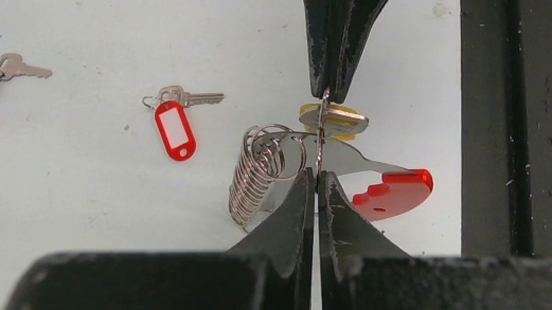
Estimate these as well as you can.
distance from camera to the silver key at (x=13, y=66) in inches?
13.6 inches
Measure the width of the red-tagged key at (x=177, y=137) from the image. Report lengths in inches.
0.9 inches
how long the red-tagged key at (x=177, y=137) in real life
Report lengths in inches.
1.9 inches
